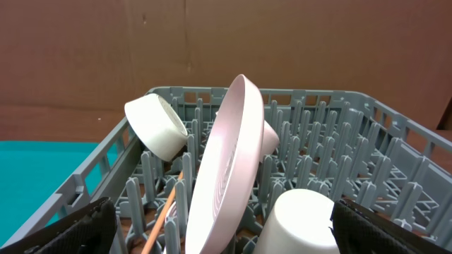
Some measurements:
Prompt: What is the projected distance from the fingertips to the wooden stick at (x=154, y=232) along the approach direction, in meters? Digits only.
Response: 0.102

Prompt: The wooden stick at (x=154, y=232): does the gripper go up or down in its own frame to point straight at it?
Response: down

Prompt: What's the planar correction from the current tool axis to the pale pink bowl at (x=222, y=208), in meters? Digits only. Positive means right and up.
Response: [-0.001, -0.032]

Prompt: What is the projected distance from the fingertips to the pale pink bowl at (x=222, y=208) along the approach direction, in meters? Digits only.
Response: 0.034

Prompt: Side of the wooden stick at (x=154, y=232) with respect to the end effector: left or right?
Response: left

